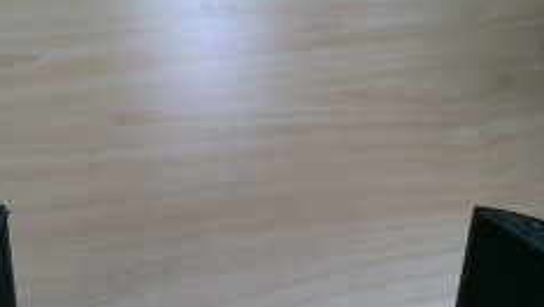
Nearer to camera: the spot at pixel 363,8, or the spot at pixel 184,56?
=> spot at pixel 184,56
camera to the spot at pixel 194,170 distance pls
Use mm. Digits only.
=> 222
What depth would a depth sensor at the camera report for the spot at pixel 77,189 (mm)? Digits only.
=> 204
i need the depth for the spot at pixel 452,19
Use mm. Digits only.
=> 339
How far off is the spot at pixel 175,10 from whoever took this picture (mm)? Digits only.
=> 302
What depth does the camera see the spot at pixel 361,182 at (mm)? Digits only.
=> 235
